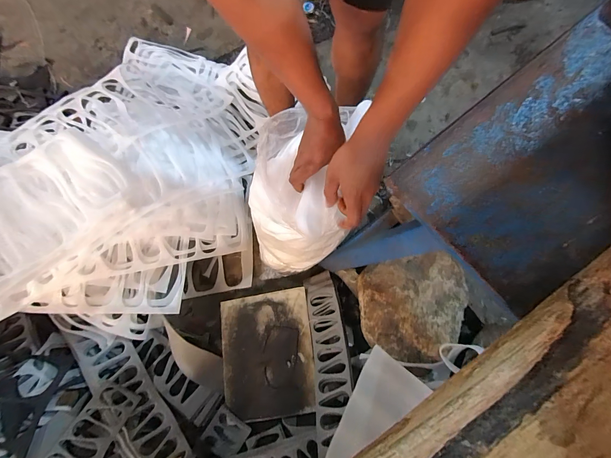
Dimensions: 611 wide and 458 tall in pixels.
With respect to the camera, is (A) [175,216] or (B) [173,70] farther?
(B) [173,70]

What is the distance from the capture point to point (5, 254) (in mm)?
598

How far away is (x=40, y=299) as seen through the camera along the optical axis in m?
0.656

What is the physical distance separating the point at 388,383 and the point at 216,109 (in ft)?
3.016

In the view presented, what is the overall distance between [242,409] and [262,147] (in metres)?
0.670

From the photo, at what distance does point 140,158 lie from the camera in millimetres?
701

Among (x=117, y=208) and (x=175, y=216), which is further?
(x=175, y=216)

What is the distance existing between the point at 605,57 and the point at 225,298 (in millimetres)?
851

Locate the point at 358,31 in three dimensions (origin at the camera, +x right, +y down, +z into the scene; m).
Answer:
(0.110, -0.407, 0.588)

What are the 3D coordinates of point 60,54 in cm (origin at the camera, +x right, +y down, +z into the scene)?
(-89.1, -63.5, 104.0)

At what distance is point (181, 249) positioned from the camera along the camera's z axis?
740 mm

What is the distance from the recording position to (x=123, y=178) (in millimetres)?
666

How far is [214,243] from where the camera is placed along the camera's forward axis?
2.562 feet

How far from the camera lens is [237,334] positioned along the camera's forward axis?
814mm

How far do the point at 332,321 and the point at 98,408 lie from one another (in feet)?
1.880

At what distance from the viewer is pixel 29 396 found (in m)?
0.614

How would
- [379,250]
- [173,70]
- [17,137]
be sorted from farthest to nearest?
[173,70]
[17,137]
[379,250]

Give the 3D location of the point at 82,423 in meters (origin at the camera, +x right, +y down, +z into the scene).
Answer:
(-0.498, 0.435, 0.638)

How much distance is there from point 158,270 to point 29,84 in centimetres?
88.8

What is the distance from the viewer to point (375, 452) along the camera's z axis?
0.105 meters

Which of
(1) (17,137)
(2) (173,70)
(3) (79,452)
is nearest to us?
(3) (79,452)

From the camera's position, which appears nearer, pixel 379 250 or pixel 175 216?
pixel 379 250

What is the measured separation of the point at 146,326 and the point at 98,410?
19.9cm
